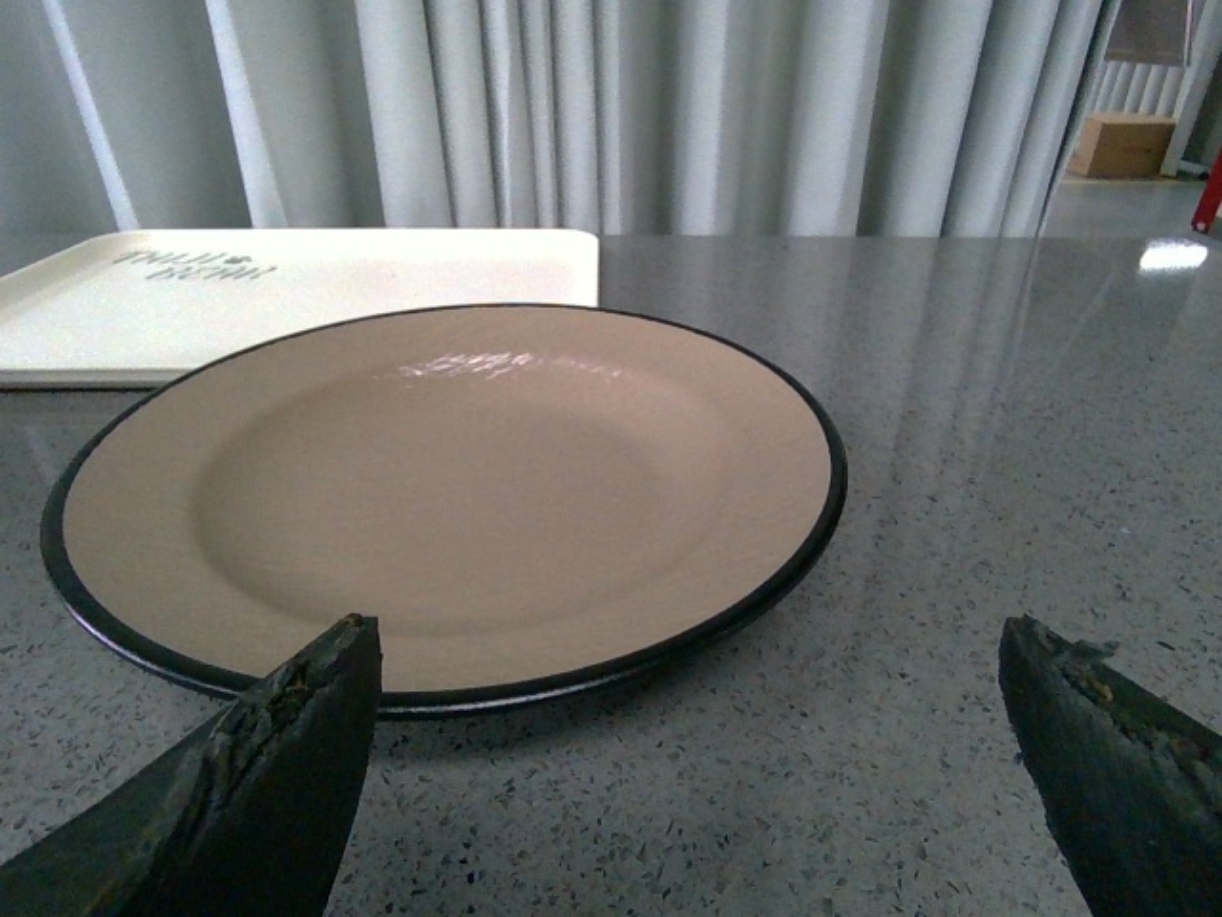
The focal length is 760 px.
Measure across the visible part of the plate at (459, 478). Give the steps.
Physical size ≈ 20.6 cm
Edges: (45, 555), (845, 466)
Apparent size = sqrt((845 - 45)^2 + (555 - 466)^2) = 805 px
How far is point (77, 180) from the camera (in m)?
0.660
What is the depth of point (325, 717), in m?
0.083
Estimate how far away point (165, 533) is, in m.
0.207
